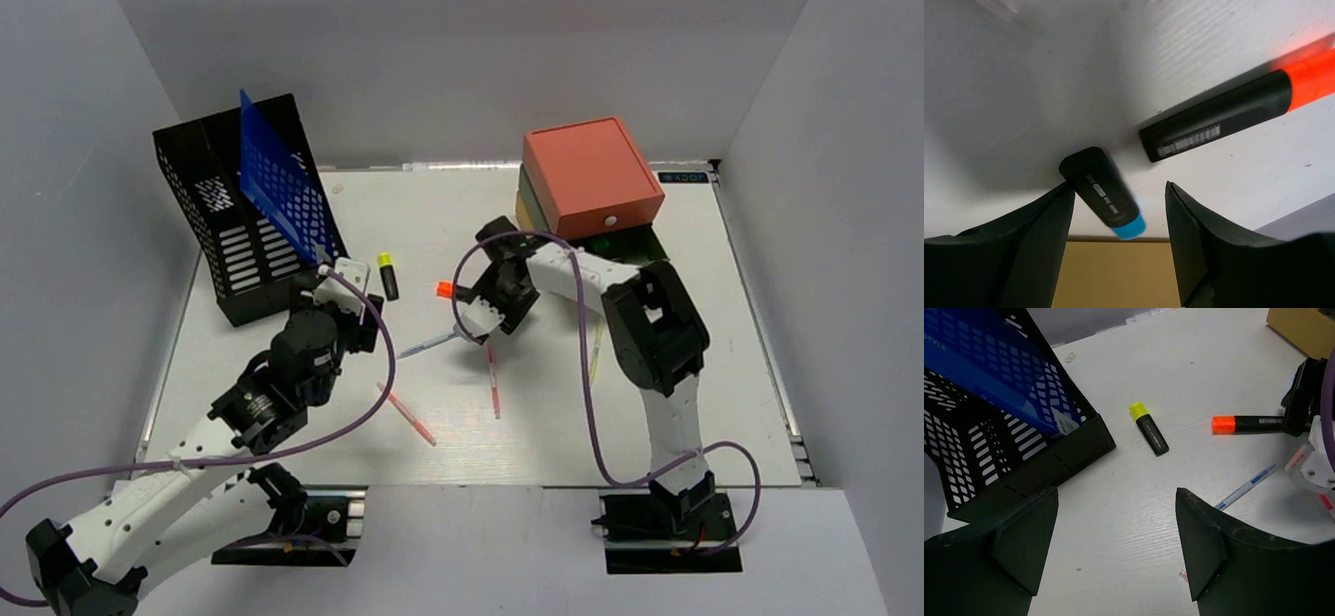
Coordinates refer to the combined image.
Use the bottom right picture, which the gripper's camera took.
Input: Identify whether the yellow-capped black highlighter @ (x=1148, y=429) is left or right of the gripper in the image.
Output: right
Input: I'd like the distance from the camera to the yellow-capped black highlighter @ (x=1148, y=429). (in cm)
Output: about 41.4 centimetres
